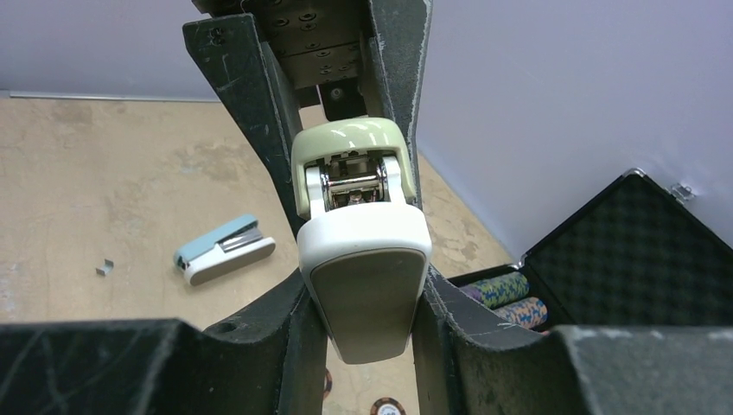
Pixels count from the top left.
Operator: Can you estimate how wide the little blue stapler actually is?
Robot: 5.0 centimeters, roughly.
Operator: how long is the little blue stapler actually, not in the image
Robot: My estimate is 9.3 centimeters.
